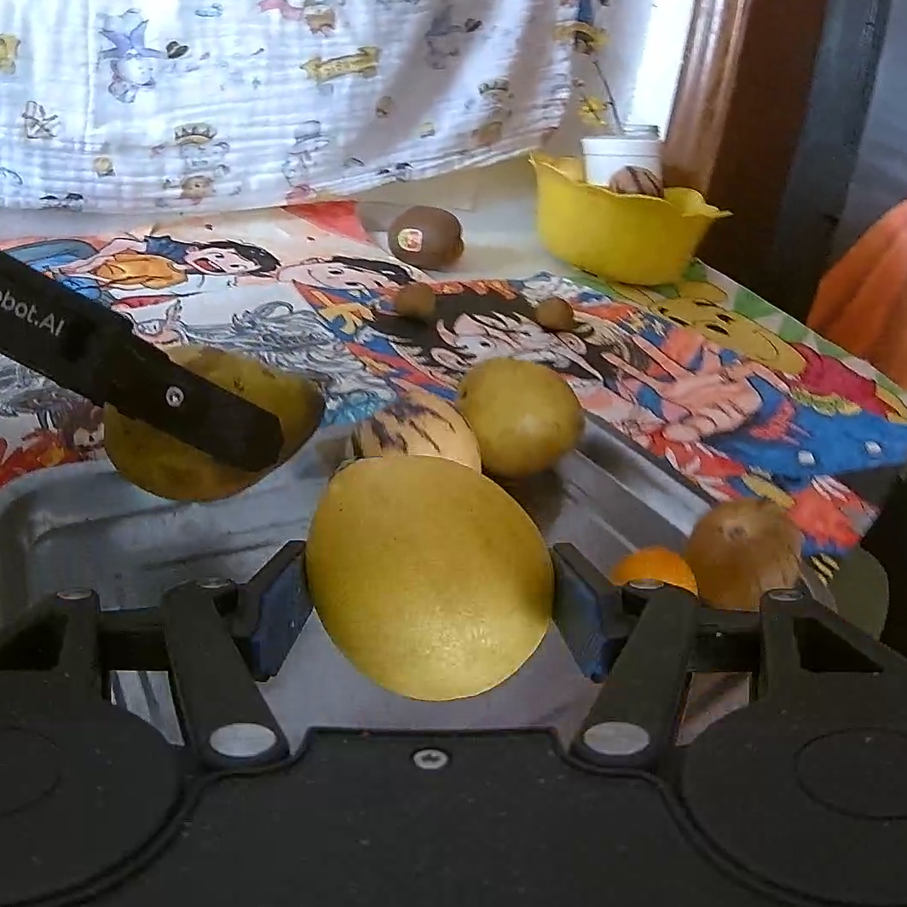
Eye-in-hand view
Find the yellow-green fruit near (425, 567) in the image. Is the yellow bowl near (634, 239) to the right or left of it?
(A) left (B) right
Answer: (B) right
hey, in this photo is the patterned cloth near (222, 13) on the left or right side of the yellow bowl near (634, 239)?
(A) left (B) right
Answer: (A) left
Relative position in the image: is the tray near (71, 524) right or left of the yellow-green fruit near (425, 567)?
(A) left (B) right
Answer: (A) left
